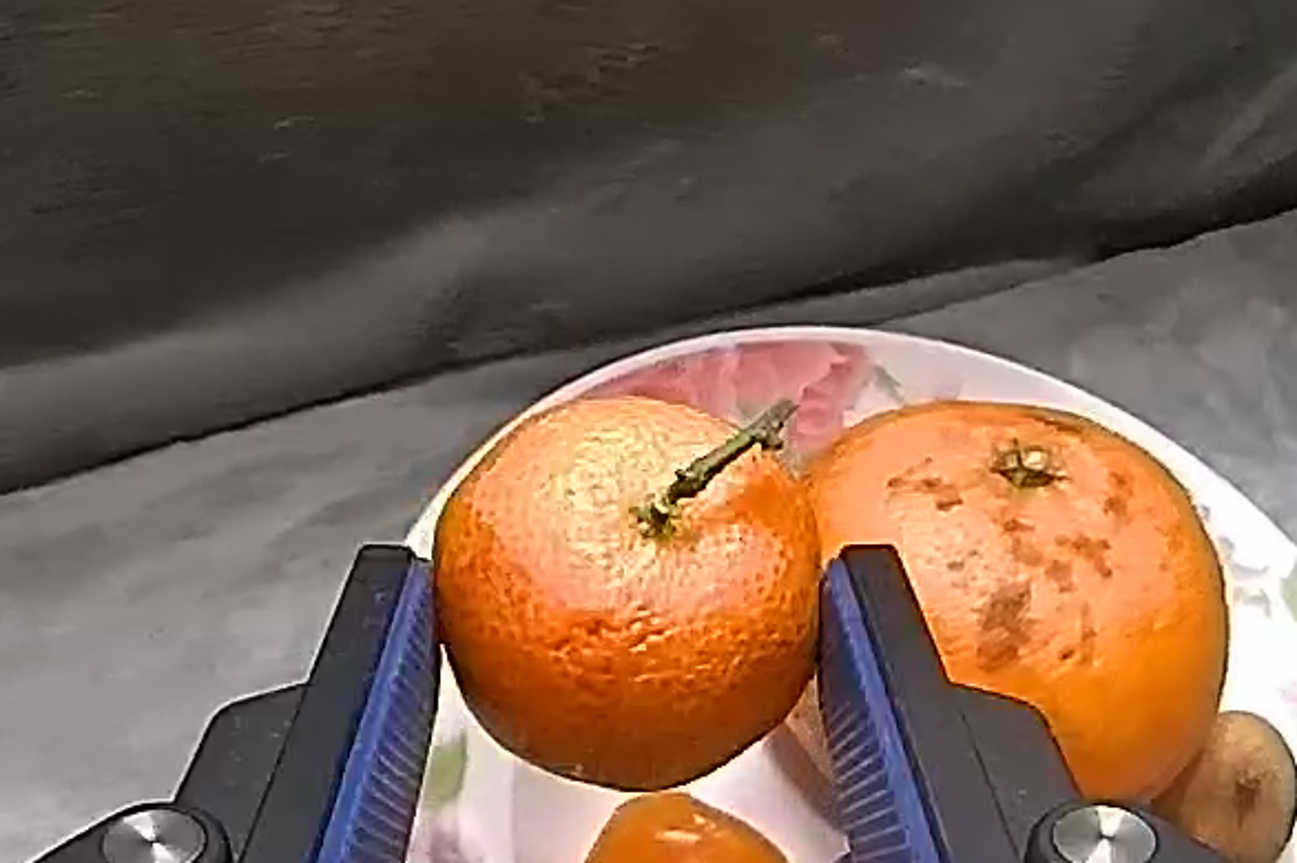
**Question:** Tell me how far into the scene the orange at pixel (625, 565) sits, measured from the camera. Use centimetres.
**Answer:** 11.1 cm

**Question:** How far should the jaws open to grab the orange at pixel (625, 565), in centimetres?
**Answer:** 3.3 cm

